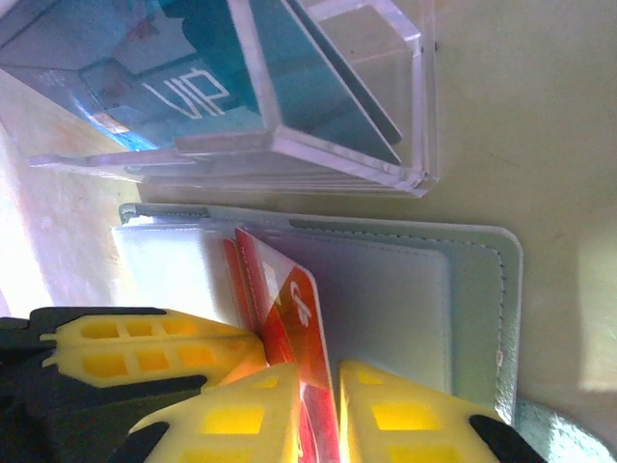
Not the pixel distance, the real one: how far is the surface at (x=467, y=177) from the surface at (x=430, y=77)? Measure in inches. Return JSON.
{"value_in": 0.8}
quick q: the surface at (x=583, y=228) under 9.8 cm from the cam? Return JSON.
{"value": true}
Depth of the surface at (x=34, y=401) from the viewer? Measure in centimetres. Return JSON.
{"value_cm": 8.0}
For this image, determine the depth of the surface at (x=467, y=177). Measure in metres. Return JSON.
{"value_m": 0.077}
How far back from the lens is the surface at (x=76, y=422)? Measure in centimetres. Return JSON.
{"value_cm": 7.8}
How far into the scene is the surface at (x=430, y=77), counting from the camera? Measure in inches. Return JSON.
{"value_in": 3.0}
